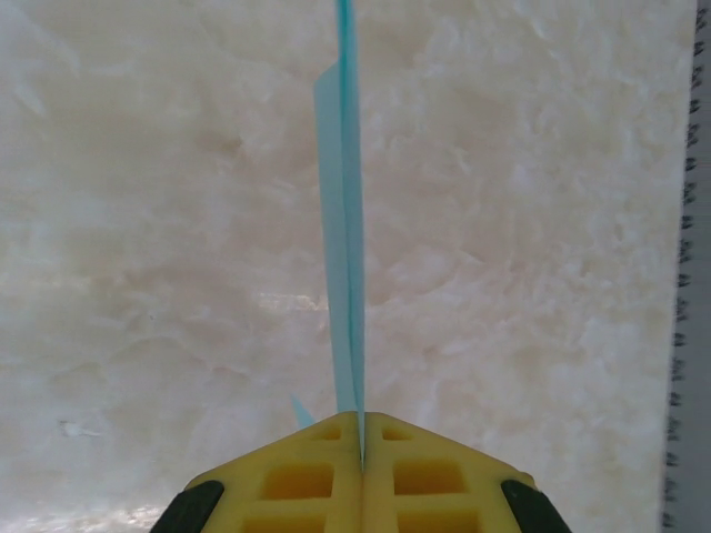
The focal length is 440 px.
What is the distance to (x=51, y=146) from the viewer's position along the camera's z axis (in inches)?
7.59

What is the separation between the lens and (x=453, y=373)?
28.2cm

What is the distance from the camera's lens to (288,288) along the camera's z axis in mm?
237

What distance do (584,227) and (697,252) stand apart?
14.3cm

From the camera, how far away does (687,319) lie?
38.4 cm

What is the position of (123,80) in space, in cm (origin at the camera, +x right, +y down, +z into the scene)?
(-10.9, -9.0, 20.4)

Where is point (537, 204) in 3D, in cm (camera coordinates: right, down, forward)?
(12.9, -4.7, 31.0)

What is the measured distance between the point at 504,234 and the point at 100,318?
0.806ft

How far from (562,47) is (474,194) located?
14.1cm

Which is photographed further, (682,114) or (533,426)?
(682,114)

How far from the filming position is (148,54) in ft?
0.682

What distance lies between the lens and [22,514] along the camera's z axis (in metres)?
0.190

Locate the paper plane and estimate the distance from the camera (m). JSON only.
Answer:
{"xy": [342, 222], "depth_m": 0.251}

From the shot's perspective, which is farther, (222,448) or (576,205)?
(576,205)

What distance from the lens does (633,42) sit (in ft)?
1.153

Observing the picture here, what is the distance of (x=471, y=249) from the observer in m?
0.287

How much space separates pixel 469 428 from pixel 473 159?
178mm

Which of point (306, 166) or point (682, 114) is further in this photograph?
point (682, 114)
